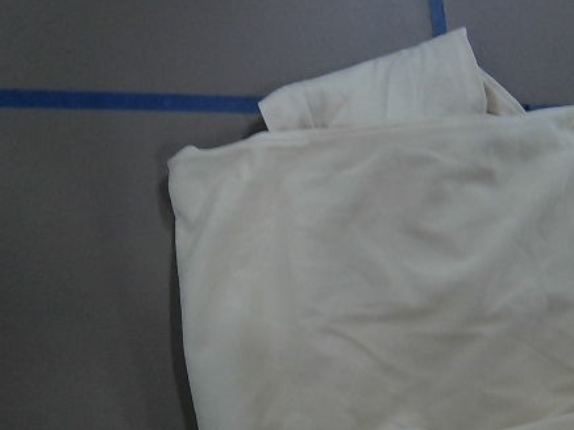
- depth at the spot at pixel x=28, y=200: 12.8 inches
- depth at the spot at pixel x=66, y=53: 13.6 inches
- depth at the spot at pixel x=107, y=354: 12.2 inches
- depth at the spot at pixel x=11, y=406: 11.7 inches
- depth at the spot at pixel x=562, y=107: 15.1 inches
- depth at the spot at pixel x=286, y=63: 14.4 inches
